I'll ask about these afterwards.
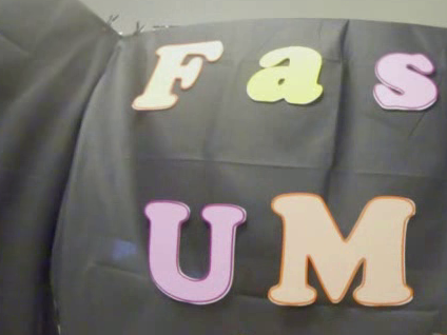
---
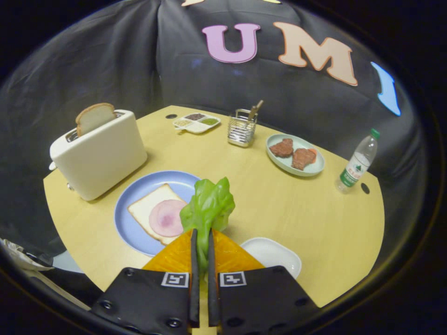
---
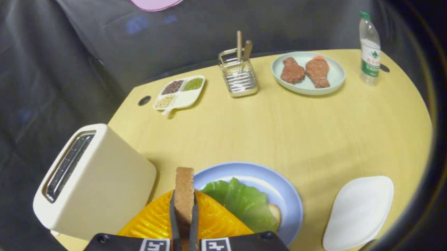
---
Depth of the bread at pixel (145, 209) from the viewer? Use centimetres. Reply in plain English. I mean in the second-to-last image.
The bread at pixel (145, 209) is at a depth of 24.9cm.
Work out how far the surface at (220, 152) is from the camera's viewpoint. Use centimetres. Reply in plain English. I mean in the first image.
Seen from the camera, the surface at (220, 152) lies at a depth of 96.8cm.
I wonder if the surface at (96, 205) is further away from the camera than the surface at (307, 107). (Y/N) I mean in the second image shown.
N
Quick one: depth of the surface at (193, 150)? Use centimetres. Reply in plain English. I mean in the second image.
The distance from the camera to the surface at (193, 150) comes out to 45.8cm.
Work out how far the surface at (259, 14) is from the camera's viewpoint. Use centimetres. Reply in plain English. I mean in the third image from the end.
The camera is separated from the surface at (259, 14) by 229.4cm.
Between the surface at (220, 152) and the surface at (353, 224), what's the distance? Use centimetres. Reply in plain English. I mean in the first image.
Measured point to point, the surface at (220, 152) and the surface at (353, 224) are 42.6cm apart.
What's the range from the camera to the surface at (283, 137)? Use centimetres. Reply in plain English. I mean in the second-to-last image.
From where the picture was taken, the surface at (283, 137) is about 51.9cm away.
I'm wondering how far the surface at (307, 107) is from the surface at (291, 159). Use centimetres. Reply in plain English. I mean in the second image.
A string stretched from the surface at (291, 159) to the surface at (307, 107) would measure 32.6cm.
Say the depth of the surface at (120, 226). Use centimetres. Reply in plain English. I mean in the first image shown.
The surface at (120, 226) lies at roughly 100.1cm from the camera.
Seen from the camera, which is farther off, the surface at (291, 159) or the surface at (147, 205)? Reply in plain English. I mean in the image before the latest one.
Comparing the surface at (291, 159) with the surface at (147, 205), the object at greater depth is the surface at (291, 159).
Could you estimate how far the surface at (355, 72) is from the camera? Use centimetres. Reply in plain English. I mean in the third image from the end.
The surface at (355, 72) lies at roughly 91.4cm from the camera.
